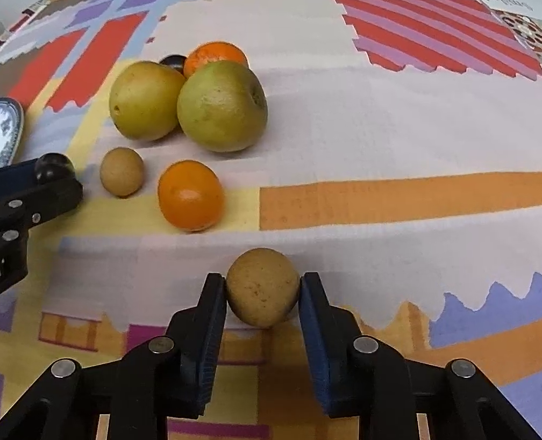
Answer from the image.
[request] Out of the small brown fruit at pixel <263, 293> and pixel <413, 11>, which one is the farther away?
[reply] pixel <413, 11>
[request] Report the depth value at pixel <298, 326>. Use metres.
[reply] 0.133 metres
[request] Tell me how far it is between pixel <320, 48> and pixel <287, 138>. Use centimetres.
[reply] 10.4 centimetres
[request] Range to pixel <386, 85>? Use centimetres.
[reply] 20.4 centimetres
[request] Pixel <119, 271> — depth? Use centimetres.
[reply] 15.1 centimetres
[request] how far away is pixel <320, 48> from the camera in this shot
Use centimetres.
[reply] 23.3 centimetres
